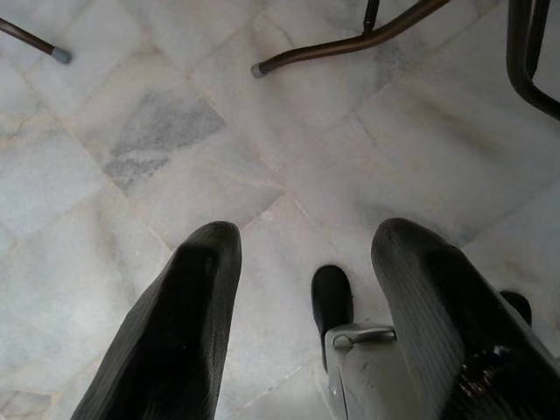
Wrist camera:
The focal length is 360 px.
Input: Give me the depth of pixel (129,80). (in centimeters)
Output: 74.4cm
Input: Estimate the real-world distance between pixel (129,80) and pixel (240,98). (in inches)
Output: 9.6in
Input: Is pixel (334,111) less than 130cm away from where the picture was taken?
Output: Yes
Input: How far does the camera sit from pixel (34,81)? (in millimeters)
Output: 767mm
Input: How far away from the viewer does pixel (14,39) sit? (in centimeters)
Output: 78.5cm
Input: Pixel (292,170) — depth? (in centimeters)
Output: 69.4cm
